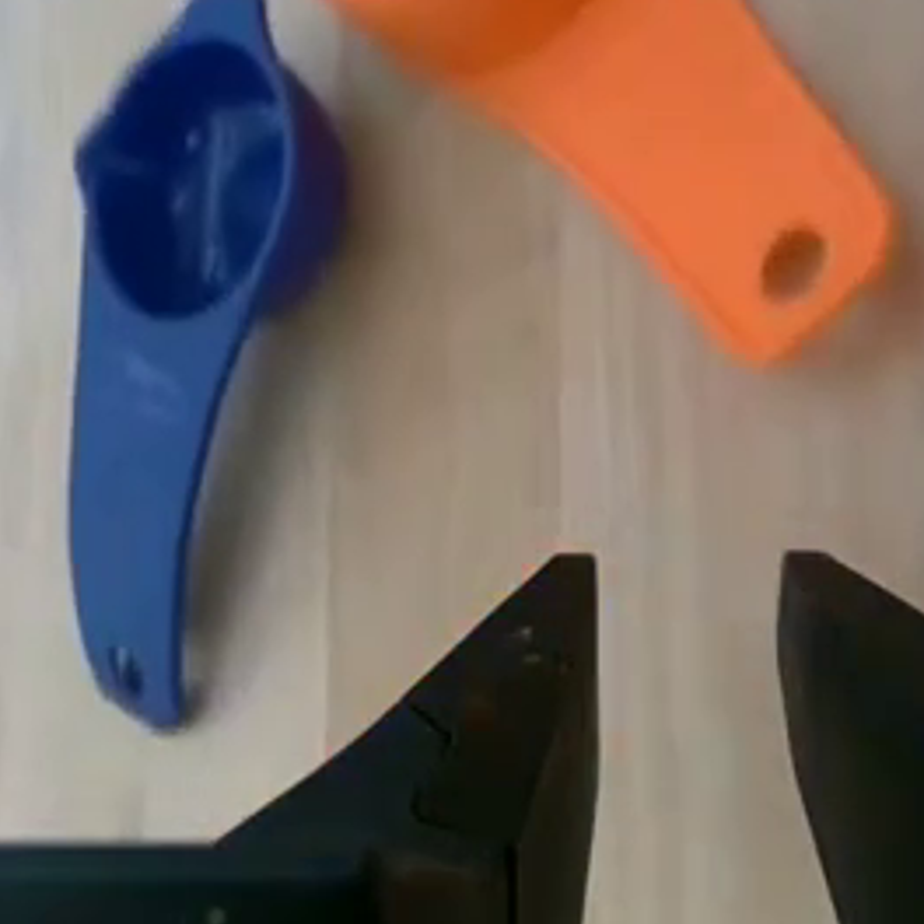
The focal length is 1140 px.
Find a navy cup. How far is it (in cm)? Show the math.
Pixel: (176, 337)
Opposite edges: (77, 608), (265, 7)
Size in pixels = √((265 - 77)² + (608 - 7)²) = 630 px
Actual size ≈ 11.6 cm
Distance = focal length · actual size / size in pixels = 1140 · 11.6 / 630 = 21.0 cm
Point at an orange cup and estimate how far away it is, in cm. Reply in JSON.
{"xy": [579, 22], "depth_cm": 17.9}
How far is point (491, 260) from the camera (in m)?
0.188
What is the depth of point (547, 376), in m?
0.180
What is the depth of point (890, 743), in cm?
7.8
